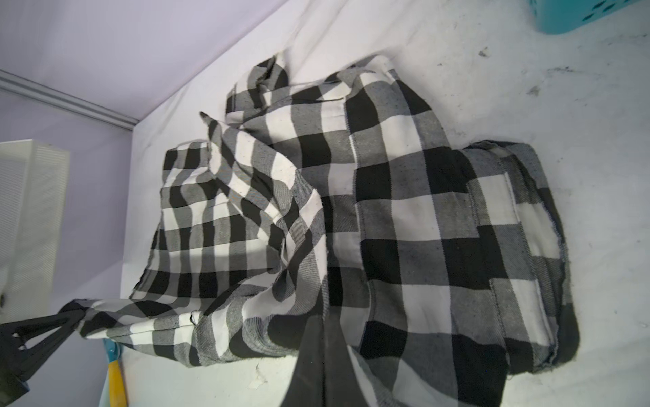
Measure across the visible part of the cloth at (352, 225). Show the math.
Actual size ≈ 56.5 cm
Opposite edges: (163, 184), (568, 272)
Size in the image = √((568 − 163)² + (272 − 184)²) = 414 px
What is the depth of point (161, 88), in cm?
58.2
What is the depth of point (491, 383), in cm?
16.3
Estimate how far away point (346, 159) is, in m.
0.280
